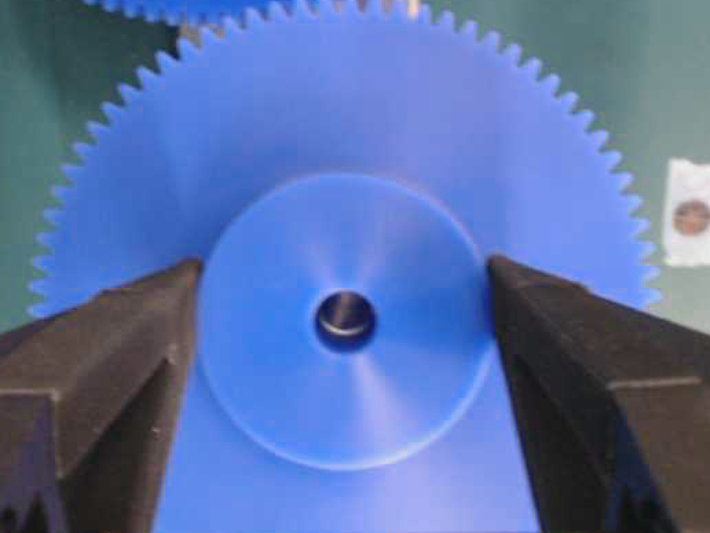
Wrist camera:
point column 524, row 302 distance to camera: 13.4 cm
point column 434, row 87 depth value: 15.4 cm
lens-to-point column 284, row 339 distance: 14.7 cm
